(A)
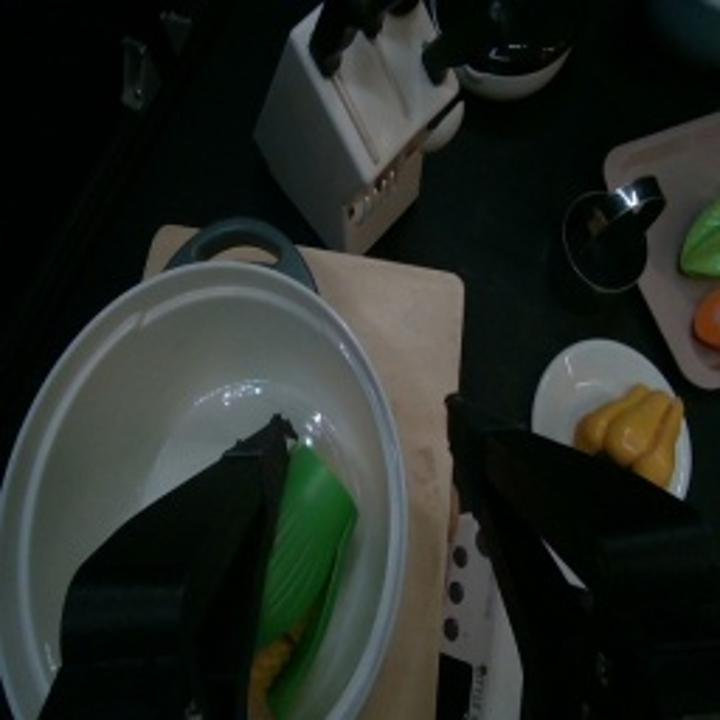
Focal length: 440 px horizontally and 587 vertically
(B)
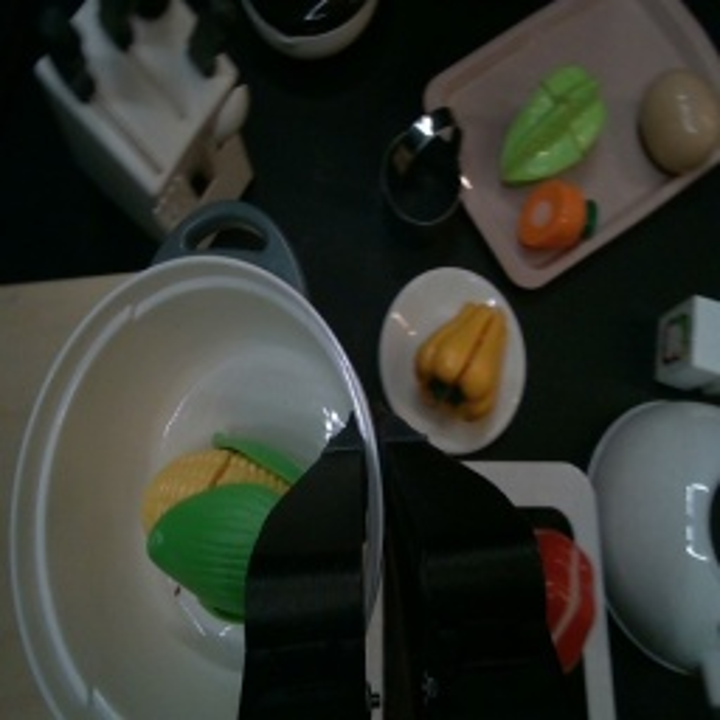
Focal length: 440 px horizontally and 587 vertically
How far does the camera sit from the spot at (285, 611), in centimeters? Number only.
6.9
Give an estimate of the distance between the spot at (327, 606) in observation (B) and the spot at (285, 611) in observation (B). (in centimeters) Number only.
0.7
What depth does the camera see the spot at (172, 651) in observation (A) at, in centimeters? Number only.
6.8
